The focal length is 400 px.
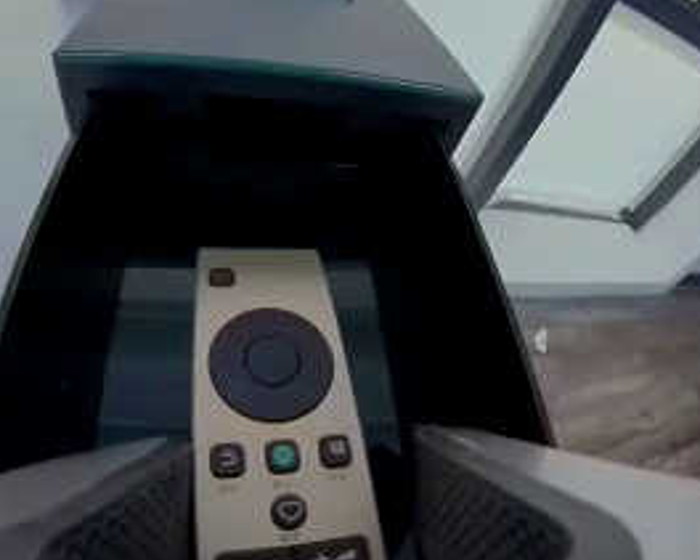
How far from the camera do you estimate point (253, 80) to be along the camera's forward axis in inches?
4.41

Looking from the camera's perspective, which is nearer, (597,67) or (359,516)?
(359,516)

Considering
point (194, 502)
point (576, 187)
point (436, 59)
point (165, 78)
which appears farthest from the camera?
point (576, 187)

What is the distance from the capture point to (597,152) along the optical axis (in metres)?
1.262

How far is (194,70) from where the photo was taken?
10.5 cm

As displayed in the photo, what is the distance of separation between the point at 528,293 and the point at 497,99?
1.987ft

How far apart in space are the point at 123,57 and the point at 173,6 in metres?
0.042

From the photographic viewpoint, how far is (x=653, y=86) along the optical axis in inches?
40.91

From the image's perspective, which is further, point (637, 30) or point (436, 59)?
point (637, 30)

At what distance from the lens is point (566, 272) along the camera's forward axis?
1.288 metres

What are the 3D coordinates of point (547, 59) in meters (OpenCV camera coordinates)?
(0.498, -0.527, 0.861)

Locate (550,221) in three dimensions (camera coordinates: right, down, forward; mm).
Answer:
(747, -206, 1421)

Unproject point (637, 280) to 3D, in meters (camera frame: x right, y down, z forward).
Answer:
(1.107, 0.017, 1.400)

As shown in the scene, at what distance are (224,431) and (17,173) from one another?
5.89 inches

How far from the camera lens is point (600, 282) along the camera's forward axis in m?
1.319

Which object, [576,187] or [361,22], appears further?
[576,187]

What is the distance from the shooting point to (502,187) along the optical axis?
1.337 m

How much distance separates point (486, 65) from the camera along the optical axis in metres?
0.937

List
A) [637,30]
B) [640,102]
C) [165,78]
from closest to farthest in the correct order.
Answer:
[165,78] < [637,30] < [640,102]

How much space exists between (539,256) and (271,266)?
1353 mm

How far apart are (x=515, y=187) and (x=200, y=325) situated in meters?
1.436

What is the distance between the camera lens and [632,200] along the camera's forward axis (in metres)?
1.537

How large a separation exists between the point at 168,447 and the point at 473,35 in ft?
3.481
